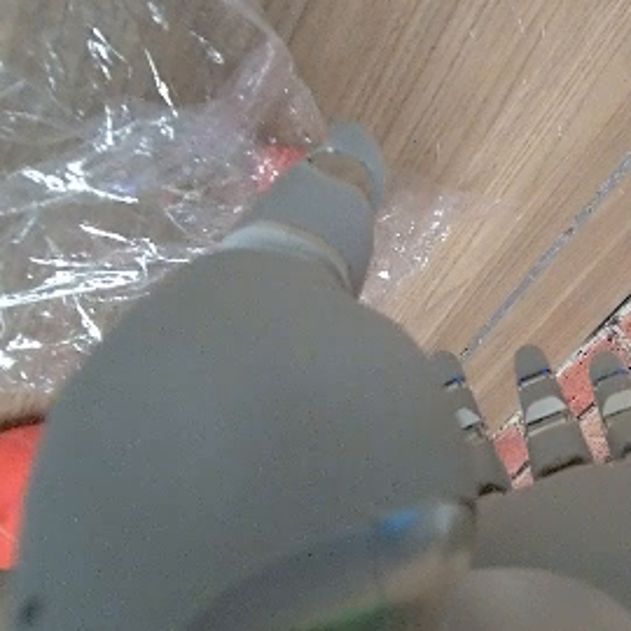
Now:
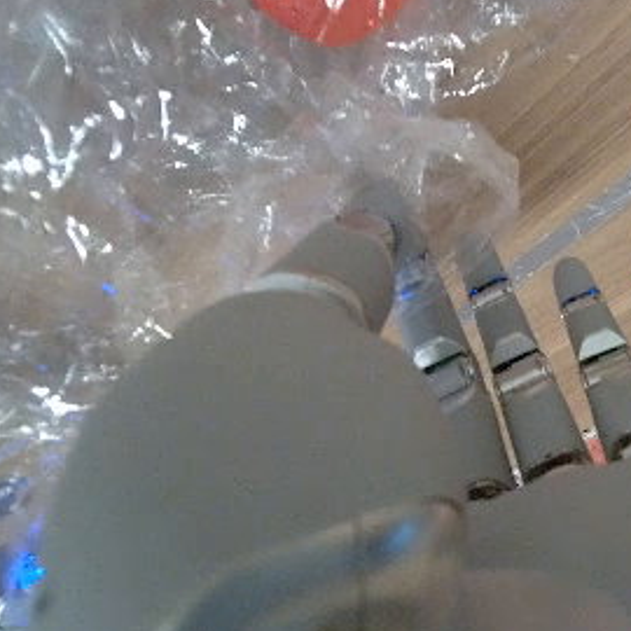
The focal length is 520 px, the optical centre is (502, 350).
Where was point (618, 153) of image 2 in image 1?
[546, 236]
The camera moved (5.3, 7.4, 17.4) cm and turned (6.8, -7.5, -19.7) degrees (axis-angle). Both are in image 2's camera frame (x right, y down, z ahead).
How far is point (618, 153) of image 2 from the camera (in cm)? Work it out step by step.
Match in image 1: (546, 236)
Lens distortion: small, but non-square pixels can throw off triangulation
Depth ≈ 23.8 cm
